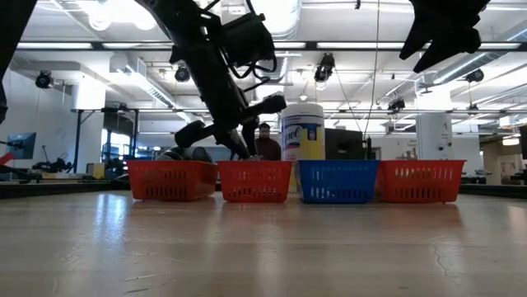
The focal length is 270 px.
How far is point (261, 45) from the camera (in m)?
0.409
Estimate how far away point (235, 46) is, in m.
0.395
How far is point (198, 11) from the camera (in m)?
0.385
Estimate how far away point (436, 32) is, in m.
0.388
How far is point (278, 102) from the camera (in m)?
0.407
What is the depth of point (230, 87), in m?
0.412
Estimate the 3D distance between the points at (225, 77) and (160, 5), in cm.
13.6
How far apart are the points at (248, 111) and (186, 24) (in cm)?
15.6
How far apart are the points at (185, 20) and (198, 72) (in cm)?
7.2
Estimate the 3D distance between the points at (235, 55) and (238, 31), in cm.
3.4
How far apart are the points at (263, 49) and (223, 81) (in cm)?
8.1
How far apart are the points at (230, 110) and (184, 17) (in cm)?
14.4
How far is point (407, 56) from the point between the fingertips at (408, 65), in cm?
3.7
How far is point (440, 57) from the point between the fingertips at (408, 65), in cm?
5.4
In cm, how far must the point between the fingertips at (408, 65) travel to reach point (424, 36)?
6.1
